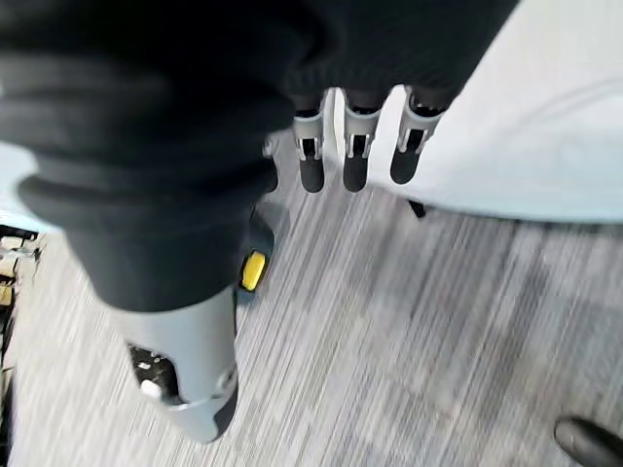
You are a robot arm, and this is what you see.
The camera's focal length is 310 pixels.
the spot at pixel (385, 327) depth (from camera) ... 70 cm
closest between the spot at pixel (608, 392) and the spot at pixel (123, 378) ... the spot at pixel (608, 392)
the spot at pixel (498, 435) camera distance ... 53 cm
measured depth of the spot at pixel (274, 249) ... 98 cm
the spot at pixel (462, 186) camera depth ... 32 cm
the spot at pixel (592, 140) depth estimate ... 23 cm
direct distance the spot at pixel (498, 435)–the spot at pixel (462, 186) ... 48 cm
